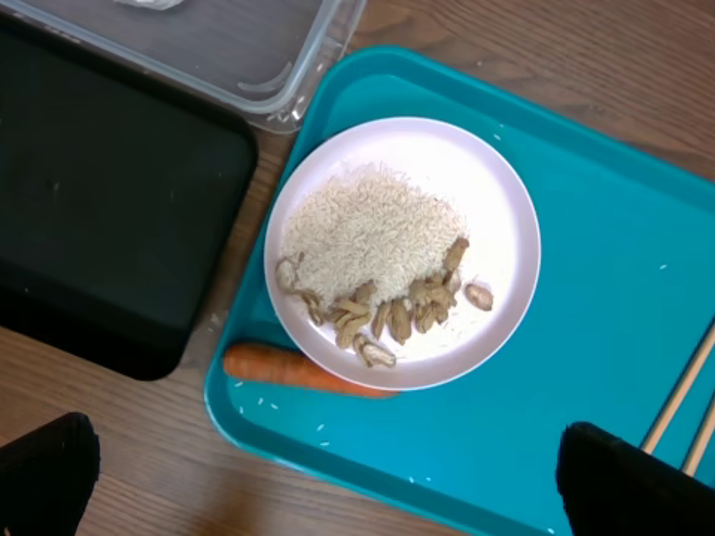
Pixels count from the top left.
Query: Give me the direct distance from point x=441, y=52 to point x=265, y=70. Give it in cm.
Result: 11.9 cm.
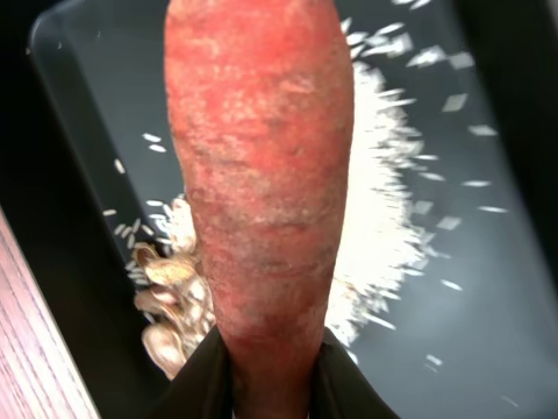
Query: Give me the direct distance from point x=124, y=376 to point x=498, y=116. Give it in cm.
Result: 18.8 cm.
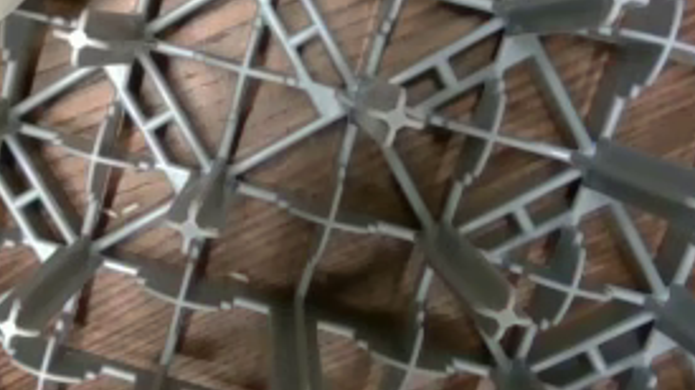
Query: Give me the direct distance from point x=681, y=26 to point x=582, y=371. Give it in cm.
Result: 11.0 cm.
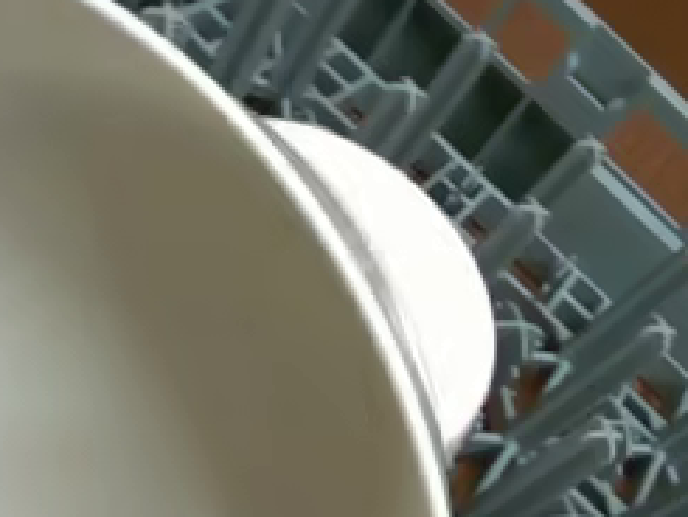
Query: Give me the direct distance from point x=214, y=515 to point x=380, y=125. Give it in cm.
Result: 24.8 cm.
